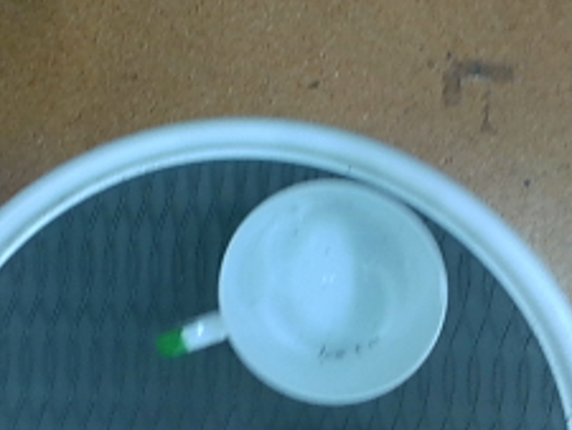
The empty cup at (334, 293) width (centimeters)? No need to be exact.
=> 7 cm.
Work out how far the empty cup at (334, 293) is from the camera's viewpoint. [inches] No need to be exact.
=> 12 in.
